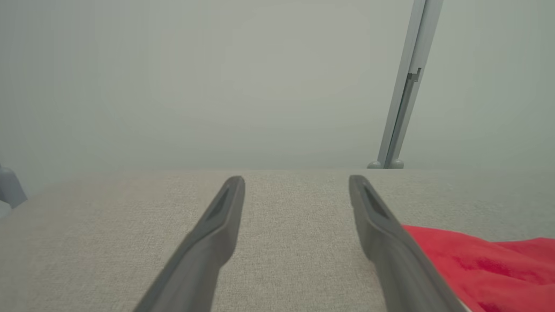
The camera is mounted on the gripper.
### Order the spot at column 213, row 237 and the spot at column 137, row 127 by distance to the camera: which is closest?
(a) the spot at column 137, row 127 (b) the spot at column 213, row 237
(b)

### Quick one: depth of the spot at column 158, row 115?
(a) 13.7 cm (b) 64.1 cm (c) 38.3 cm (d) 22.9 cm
(b)

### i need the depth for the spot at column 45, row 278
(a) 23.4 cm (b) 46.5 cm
(a)

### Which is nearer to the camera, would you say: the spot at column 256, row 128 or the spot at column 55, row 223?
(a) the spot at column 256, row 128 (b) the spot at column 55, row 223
(b)

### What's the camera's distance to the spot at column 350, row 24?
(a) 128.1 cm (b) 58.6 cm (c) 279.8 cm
(b)

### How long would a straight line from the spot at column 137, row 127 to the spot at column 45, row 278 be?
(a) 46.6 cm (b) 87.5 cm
(a)

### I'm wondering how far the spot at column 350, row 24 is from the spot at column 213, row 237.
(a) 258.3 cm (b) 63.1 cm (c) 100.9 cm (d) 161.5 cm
(b)

